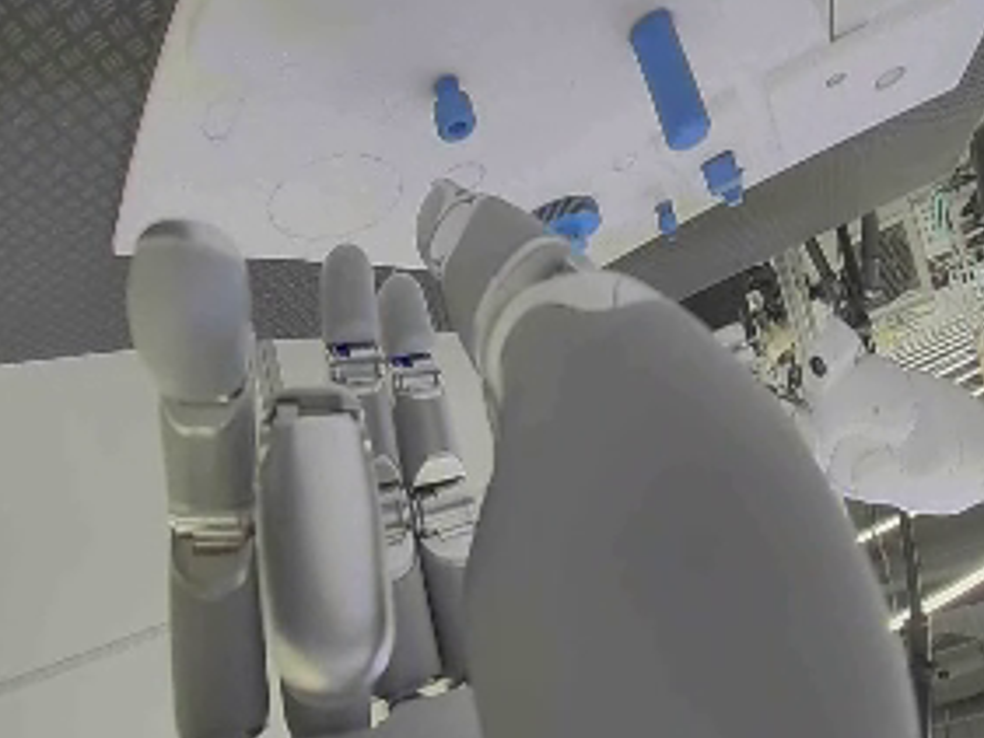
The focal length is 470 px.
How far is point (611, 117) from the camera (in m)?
0.211
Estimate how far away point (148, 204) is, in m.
0.149
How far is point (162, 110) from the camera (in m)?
0.115
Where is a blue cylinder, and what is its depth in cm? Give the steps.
Pixel: (656, 43)
Opposite edges: (646, 14), (693, 146)
Size in the image = sqrt((693 - 646)**2 + (146 - 14)**2) = 140 px
Physical size ~ 4.4 cm
Depth = focal length * physical size / size in the image = 470 * 4.4 / 140 = 14.8 cm
